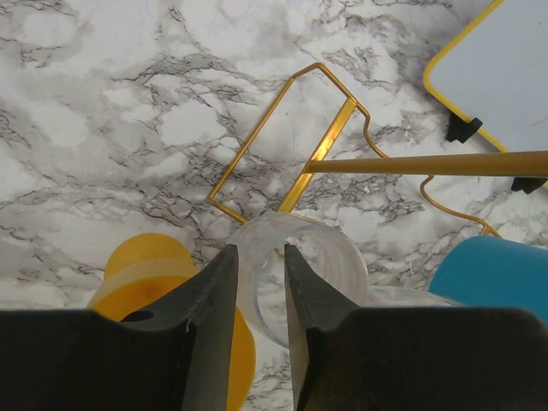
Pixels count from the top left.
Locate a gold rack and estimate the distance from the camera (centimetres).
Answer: x=428, y=163, 17.4 cm
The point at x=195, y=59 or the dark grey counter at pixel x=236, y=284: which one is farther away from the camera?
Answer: Not in frame
